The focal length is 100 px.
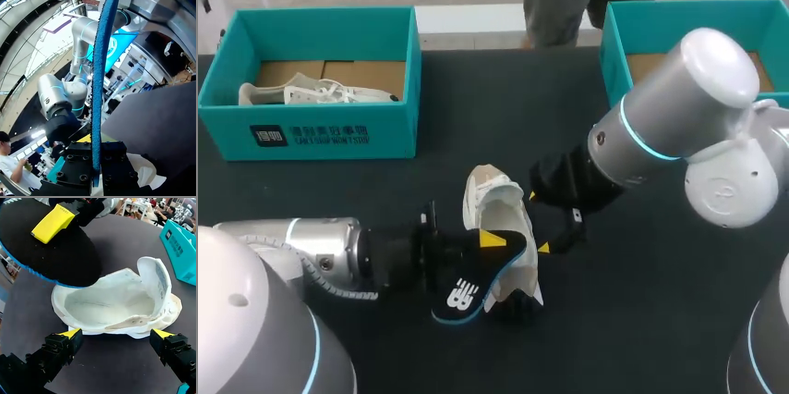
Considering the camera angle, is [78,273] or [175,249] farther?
[175,249]

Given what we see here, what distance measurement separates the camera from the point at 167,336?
0.068 metres

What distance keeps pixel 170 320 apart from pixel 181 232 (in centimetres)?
60.2

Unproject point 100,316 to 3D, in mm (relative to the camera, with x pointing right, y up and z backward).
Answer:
(4, -40, -183)

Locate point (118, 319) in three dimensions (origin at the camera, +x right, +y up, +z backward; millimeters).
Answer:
(40, -46, -182)

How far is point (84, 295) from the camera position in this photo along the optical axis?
0.582 ft

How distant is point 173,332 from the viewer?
190 millimetres

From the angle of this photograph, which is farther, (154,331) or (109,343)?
(109,343)

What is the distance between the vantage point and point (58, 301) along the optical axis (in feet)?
0.377

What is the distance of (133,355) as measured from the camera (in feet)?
0.583

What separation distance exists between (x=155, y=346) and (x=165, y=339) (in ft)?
0.076

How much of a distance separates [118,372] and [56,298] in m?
0.200

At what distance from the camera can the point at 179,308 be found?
6.39 inches

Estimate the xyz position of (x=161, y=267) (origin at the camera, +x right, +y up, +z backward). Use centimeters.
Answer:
(6.3, 3.0, -7.8)

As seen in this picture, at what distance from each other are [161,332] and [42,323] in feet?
0.844

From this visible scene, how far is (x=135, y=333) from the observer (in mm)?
175

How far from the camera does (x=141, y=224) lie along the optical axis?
1.549ft

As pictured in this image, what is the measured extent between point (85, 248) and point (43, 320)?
213 millimetres

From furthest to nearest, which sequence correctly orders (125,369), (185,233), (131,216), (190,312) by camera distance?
1. (131,216)
2. (185,233)
3. (190,312)
4. (125,369)

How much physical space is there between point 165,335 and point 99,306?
0.135m

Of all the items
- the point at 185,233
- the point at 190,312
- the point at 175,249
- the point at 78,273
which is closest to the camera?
the point at 78,273

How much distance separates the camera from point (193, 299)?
0.230m

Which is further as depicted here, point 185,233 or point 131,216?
point 131,216
